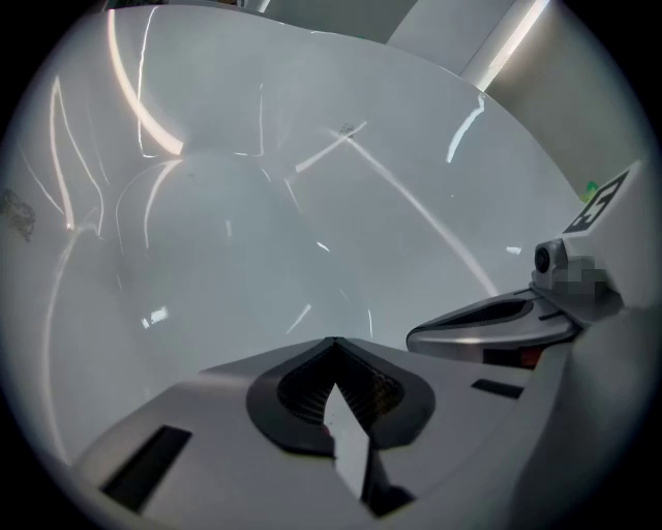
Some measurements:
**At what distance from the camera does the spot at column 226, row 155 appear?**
34.7 centimeters

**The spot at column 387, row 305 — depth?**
26.9 centimeters

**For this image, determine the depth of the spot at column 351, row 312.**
28.2 centimeters

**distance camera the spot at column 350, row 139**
25.3 centimeters

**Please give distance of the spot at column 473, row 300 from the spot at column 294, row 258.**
30.6 centimeters

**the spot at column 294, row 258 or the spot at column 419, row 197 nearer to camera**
the spot at column 419, row 197

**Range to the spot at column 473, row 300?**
18.0 centimeters

